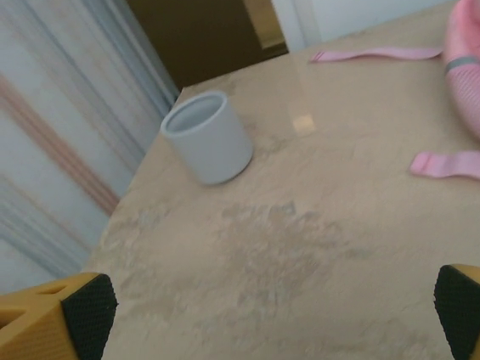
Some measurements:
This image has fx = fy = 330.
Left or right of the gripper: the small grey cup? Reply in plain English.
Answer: The small grey cup? left.
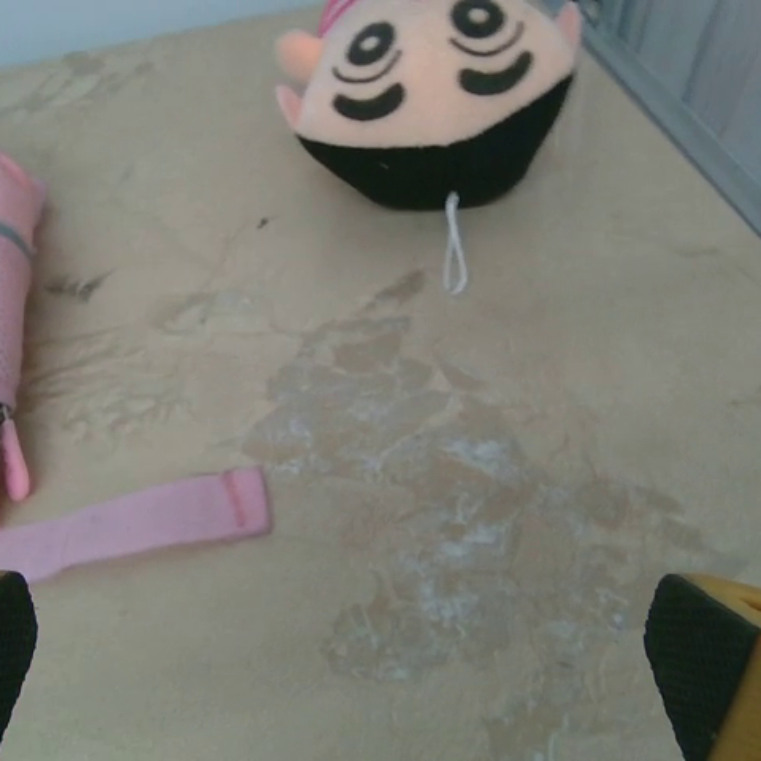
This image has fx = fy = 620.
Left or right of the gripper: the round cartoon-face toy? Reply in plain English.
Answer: The round cartoon-face toy? right.
